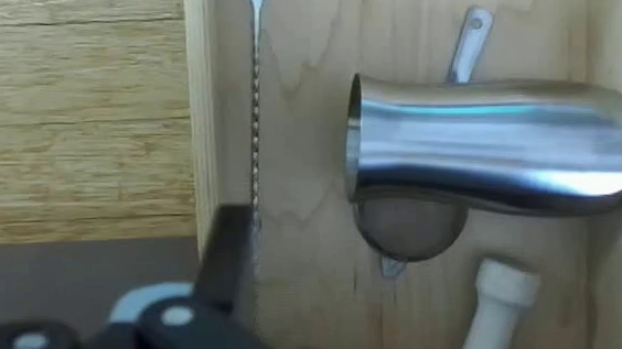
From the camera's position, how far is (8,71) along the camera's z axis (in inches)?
42.70

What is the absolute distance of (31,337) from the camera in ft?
0.352

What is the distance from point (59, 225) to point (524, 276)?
29.68 inches

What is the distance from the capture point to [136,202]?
111.7 cm

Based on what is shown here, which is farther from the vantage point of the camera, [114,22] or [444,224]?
[114,22]

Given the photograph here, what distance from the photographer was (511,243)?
55.2cm

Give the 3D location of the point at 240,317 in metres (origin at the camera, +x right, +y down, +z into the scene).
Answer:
(-0.011, 0.023, 0.131)

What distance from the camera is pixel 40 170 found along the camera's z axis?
3.634ft

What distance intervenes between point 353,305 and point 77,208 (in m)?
0.659

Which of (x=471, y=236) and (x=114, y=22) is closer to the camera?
(x=471, y=236)

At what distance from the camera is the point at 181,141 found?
3.621 feet

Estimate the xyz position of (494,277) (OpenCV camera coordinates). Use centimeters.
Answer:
(12.5, 7.0, 55.0)

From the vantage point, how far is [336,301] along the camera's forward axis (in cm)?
55.8

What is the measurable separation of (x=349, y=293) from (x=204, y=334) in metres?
0.451

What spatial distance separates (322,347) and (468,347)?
100 mm

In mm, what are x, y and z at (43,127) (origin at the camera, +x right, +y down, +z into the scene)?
(-362, -65, 1097)

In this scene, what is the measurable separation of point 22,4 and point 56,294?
437mm

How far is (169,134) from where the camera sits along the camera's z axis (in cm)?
110.1

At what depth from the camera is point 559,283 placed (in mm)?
557

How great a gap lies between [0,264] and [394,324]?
609mm
